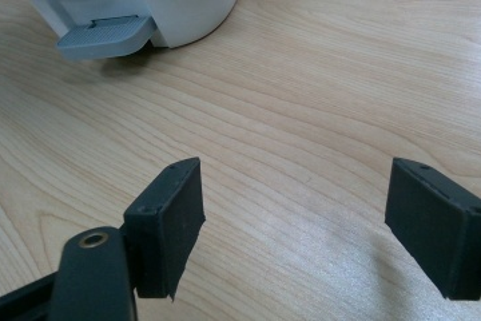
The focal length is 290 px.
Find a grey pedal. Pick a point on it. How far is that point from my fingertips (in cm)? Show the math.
Where the fingertips would meet: at (292, 177), depth ≈ 11.2 cm
Grey pedal: at (112, 36), depth ≈ 20.4 cm
Forward = object depth - fingertip depth = 20.4 - 11.2 = 9.2 cm
Right of the fingertips ≈ -11.9 cm
Down from the fingertips ≈ -9.4 cm
Straight-line distance = √(forward² + right² + down²) = √(9.2² + (-11.9)² + (-9.4)²) = 17.7 cm
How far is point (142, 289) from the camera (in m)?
0.07
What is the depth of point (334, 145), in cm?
15.4
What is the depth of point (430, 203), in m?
0.08
